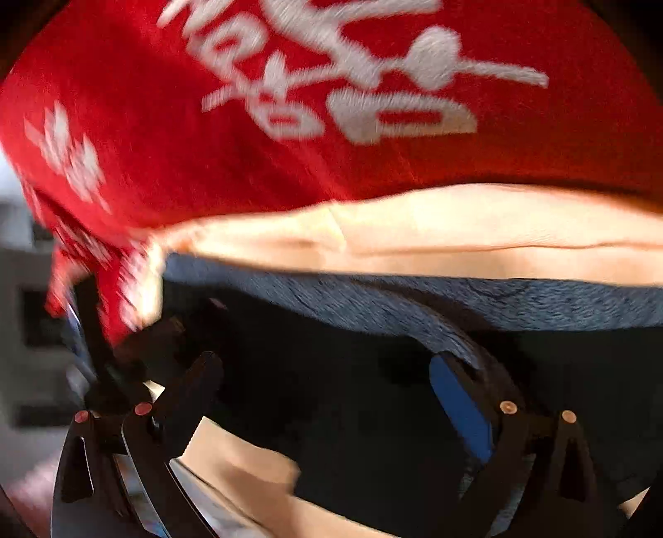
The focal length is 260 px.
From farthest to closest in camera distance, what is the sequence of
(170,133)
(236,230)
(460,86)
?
(236,230)
(170,133)
(460,86)

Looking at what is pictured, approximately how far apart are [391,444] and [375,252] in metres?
0.147

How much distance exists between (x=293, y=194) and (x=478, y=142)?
6.09 inches

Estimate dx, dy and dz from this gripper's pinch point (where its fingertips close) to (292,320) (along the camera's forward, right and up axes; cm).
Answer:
(8.5, -2.9, 0.3)

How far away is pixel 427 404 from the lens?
0.489 feet

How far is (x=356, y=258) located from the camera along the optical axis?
20.8 cm

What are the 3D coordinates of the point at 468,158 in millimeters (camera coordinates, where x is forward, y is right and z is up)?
(112, 77, 67)

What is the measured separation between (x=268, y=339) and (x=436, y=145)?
0.200 metres

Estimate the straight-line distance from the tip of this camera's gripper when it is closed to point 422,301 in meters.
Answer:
0.074

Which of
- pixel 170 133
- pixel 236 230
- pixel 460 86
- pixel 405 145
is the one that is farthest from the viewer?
pixel 236 230

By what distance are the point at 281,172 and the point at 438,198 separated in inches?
4.61

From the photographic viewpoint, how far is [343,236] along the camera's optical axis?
0.210 metres

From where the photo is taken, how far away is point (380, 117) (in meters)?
0.101

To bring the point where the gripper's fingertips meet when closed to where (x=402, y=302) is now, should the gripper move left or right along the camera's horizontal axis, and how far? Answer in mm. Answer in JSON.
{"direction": "right", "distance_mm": 48}

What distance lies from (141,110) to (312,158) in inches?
5.76

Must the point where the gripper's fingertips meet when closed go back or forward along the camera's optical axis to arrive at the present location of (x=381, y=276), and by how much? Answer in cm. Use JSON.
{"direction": "forward", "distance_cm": 4.8}

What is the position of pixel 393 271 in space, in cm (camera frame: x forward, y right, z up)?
(18.3, 5.0, 0.8)

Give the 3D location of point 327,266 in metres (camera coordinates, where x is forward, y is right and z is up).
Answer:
(0.224, 0.002, 0.014)

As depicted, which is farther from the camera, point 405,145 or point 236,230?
point 236,230

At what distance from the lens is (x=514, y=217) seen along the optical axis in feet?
0.404

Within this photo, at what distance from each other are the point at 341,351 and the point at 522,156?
17.7cm

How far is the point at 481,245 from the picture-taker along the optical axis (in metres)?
0.143

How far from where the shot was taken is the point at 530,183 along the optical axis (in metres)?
0.111

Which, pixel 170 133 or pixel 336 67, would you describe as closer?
pixel 336 67

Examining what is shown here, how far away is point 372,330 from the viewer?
0.177 m

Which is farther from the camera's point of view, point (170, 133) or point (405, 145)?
point (170, 133)

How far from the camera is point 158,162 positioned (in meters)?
0.177
